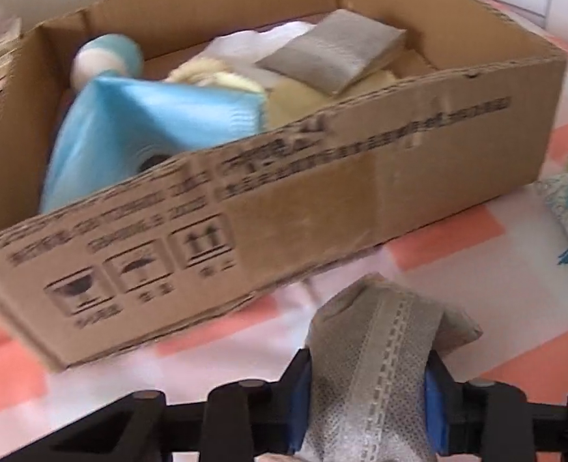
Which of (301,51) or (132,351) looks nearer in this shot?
(132,351)

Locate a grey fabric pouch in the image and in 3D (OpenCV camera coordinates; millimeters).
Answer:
[381, 356], at (26, 34, 127)

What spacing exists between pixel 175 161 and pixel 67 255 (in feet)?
0.153

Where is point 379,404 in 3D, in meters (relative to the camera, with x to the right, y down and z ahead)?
(0.023, 0.045, 0.117)

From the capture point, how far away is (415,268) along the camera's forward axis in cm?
19.9

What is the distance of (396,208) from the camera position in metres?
0.188

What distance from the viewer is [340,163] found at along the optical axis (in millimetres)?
163

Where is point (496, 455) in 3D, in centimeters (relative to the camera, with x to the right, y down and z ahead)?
(3.2, 3.6, 6.5)

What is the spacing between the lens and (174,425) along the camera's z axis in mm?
90

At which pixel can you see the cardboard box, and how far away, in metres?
(374, 174), 0.172 metres

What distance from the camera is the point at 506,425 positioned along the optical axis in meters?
0.074

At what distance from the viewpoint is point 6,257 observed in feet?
0.448

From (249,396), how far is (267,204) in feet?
0.261

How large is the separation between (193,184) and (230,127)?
0.057m

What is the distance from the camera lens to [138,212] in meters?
0.146

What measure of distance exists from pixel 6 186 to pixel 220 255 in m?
0.112

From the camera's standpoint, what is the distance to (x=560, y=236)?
0.198 meters

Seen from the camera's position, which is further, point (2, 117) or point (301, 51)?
point (301, 51)

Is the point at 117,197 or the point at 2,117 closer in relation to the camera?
the point at 117,197

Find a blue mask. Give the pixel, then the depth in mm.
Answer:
[146,122], 216 mm
